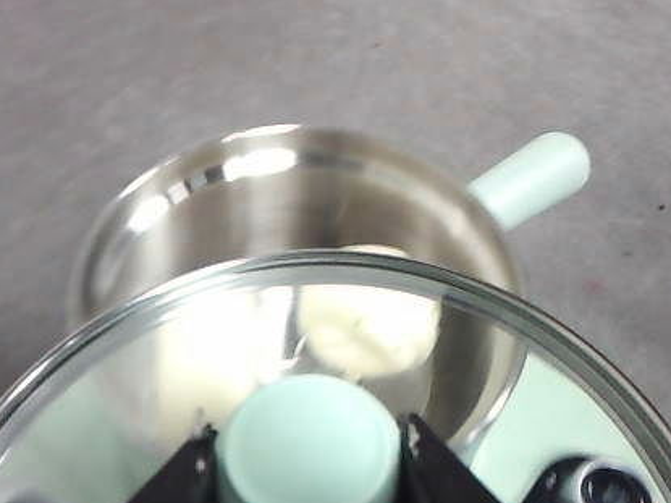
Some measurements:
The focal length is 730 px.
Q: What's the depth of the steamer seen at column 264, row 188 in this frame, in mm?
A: The camera is 302 millimetres from the steamer seen at column 264, row 188.
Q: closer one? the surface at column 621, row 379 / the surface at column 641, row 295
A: The surface at column 621, row 379 is nearer the lens.
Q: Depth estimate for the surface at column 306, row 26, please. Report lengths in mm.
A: It's about 590 millimetres away.
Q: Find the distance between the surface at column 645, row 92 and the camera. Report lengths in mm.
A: 564 millimetres, roughly.
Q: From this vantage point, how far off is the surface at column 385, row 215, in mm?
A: About 310 millimetres.
